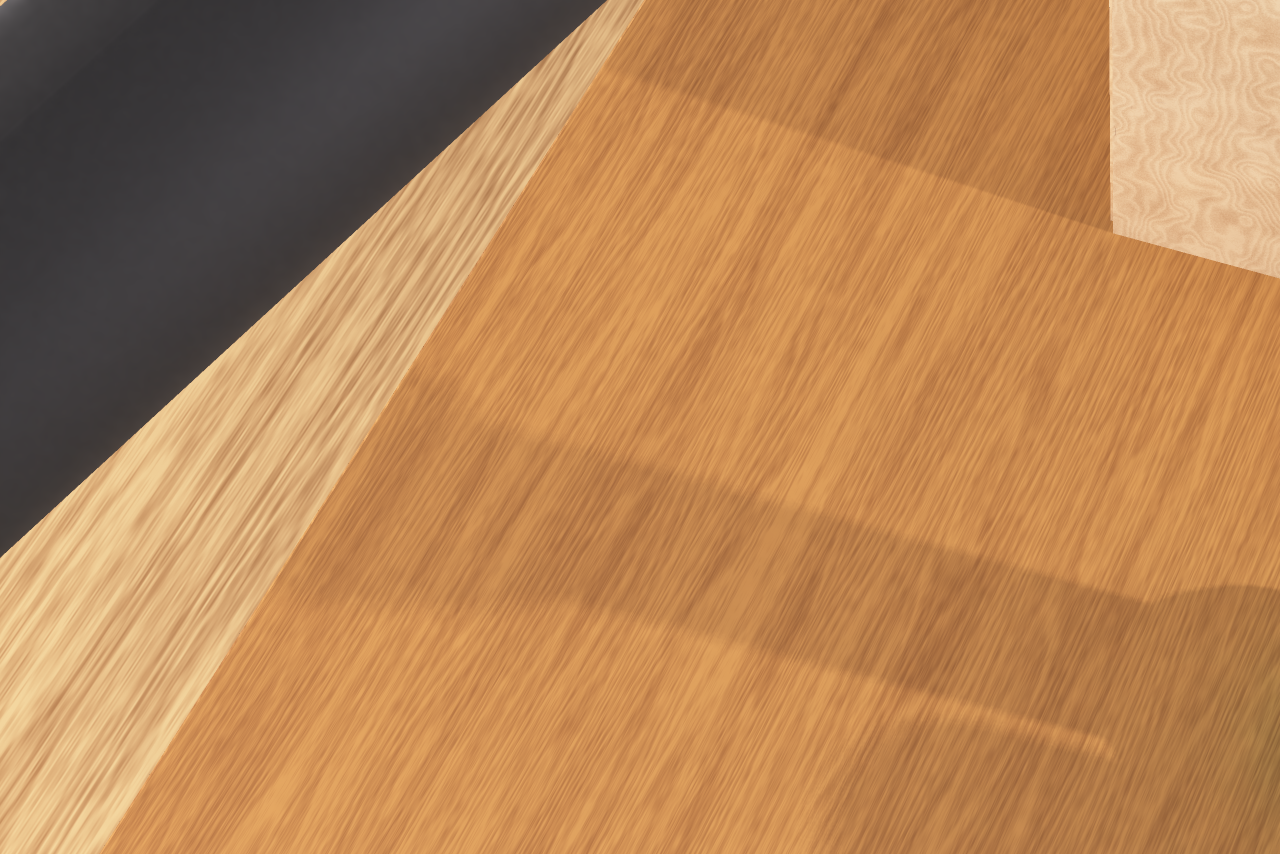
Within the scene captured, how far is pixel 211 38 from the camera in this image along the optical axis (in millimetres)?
343

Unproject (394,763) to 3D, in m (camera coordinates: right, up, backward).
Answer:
(-0.094, -0.129, -1.008)

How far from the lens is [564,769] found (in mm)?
995

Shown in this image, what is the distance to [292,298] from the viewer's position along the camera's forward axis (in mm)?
2110

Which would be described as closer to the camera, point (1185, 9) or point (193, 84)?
point (193, 84)

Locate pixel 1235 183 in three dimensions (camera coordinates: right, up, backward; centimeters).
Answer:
(23.6, 9.7, -104.6)

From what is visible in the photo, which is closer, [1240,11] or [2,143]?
[2,143]

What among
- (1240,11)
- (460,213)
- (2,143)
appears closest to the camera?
(2,143)

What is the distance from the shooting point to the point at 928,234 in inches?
44.13

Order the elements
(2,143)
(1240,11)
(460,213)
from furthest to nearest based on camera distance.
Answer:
(460,213) → (1240,11) → (2,143)

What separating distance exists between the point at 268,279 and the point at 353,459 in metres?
0.740

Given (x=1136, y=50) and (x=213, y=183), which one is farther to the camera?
(x=1136, y=50)

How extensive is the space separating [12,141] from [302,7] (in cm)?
4.1

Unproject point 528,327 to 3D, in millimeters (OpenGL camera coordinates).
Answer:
(-48, 42, -1123)

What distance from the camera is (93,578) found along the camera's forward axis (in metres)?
1.977

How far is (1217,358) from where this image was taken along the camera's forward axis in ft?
3.482

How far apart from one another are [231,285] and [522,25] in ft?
0.175

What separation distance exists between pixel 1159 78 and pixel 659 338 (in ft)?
0.769

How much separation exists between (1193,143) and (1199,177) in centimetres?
2.0

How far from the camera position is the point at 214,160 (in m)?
0.345

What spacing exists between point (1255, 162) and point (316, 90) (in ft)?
2.437

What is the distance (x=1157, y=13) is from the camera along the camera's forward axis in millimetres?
991

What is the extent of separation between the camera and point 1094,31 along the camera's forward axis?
1175mm
